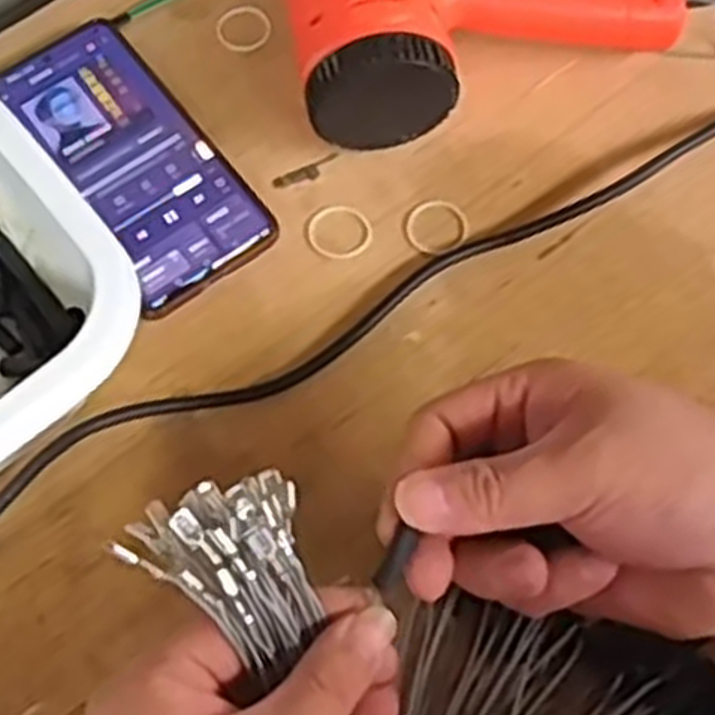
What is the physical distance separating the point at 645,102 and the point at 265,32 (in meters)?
0.197

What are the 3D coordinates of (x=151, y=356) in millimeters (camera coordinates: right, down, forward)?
(-91, 0, 484)

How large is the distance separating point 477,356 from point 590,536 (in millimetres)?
143

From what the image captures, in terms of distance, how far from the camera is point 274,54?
0.561 meters

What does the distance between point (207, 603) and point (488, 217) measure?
240 millimetres

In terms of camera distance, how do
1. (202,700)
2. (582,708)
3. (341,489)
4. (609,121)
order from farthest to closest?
1. (609,121)
2. (341,489)
3. (582,708)
4. (202,700)

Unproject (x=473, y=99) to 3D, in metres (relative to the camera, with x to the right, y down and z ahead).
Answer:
(0.057, -0.127, 0.539)

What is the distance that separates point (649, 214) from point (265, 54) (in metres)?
0.211

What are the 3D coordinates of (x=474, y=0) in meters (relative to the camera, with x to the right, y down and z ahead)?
(0.056, -0.171, 0.519)

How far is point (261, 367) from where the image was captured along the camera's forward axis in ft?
1.605

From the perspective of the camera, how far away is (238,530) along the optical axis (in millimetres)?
358

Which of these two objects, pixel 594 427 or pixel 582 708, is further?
pixel 582 708

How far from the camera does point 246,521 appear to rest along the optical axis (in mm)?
360

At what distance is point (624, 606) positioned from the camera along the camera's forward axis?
1.255 ft

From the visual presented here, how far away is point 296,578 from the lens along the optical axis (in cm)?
36.6

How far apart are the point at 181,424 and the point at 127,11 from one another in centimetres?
24.1

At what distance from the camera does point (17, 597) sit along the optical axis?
455 millimetres

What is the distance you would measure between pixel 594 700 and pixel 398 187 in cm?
24.0

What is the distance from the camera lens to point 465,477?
365 mm

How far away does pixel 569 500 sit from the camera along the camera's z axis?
1.175 ft

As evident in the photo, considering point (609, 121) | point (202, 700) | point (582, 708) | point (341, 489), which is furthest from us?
point (609, 121)

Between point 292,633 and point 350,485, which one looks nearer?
point 292,633
